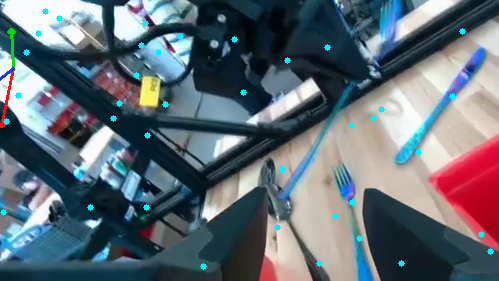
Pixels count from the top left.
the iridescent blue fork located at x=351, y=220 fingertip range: 12 inches
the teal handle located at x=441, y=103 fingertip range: 15 inches
